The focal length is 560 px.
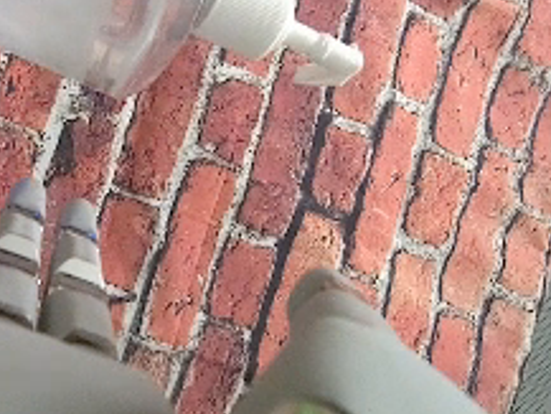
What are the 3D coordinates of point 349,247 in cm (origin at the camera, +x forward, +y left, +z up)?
(70.4, -7.2, -4.1)

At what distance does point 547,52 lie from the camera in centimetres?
81.7

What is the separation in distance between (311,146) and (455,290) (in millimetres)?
246

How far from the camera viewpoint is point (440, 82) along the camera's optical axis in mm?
758

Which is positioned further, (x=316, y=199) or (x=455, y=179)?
(x=455, y=179)

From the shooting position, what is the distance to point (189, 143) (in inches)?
24.04

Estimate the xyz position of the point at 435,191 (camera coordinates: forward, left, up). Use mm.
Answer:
(761, -170, 18)

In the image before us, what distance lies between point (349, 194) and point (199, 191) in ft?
0.580

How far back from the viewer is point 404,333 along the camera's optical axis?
0.747 meters

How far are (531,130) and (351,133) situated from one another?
24.4 cm

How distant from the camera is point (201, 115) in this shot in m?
0.615

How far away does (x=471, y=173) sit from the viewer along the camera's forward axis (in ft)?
2.574

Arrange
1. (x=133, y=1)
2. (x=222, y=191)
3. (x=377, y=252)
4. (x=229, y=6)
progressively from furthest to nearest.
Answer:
(x=377, y=252), (x=222, y=191), (x=229, y=6), (x=133, y=1)

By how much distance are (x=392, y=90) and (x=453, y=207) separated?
150mm

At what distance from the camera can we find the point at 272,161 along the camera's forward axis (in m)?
0.654

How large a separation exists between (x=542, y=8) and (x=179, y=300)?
54.3 centimetres

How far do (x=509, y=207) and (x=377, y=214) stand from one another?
0.181m

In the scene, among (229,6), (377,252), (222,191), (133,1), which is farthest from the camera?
(377,252)

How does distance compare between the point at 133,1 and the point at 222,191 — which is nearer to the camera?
the point at 133,1

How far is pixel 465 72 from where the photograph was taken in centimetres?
77.4

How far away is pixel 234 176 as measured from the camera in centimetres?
63.4

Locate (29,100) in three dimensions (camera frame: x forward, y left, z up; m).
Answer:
(0.528, 0.245, 0.100)

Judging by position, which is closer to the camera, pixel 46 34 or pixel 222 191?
pixel 46 34
